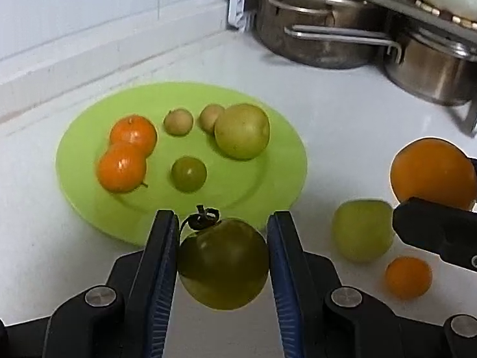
Which direction, left or right, is a sideways-moving arm going if it passes over the small orange at (407, 276) before the pear at (241, 132)? Answer: left
Would the centre of the photo get closer to the small orange at (407, 276) if the small orange at (407, 276) were nudged slightly rightward? Answer: no
Would a line sliding down from the top of the photo reach the small orange at (407, 276) before the green fruit at (187, 174)? Answer: no
Suppose the image is rotated so its right edge becomes the top edge. Would the green apple at (361, 229) be above or below the pear at (241, 132)? Answer: above
Picture a shutter sliding up over the image from the bottom. Which gets covered first: the green fruit at (187, 174) or the small orange at (407, 276)? Answer: the small orange
A list sorted from nearest to farthest from the camera puts the small orange at (407, 276) before the dark green tomato at (223, 265). Is that order wrong or correct? Answer: wrong
